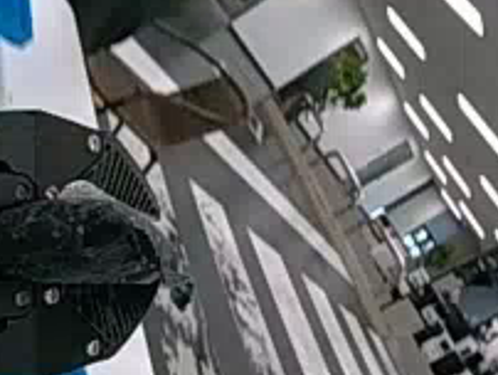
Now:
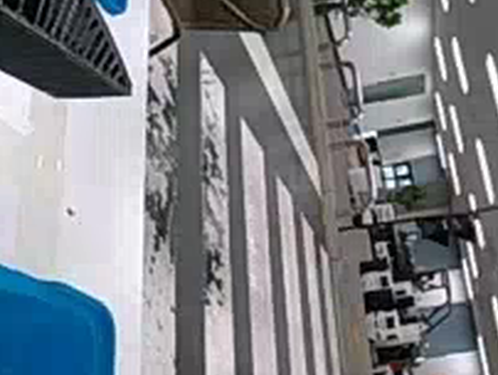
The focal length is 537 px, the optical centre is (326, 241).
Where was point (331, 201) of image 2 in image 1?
[364, 284]
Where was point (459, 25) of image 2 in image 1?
[421, 83]
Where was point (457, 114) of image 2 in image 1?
[452, 163]
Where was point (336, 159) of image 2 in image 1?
[354, 243]
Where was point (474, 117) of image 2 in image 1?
[469, 159]
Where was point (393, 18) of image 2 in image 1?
[358, 99]
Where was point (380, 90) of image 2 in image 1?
[373, 169]
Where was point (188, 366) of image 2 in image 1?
out of view
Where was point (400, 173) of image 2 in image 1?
[421, 239]
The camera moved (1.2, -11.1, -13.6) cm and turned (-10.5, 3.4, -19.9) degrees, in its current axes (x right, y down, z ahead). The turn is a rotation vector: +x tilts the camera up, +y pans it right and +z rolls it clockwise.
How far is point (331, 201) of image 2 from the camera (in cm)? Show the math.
Same point in image 1: (364, 284)
Lens distortion: small
With the camera's turn undone = (364, 284) rotated by (10.5, -3.4, 19.9) degrees = (333, 192)
Disparity in y = 192 − 201 = -9 px, too small to triangulate
Depth ≈ 721.7 cm
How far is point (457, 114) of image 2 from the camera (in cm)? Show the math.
Same point in image 1: (452, 163)
Lens distortion: small
With the camera's turn undone = (452, 163) rotated by (10.5, -3.4, 19.9) degrees = (460, 107)
Disparity in y = 107 − 114 = -7 px, too small to triangulate
Depth ≈ 684.5 cm
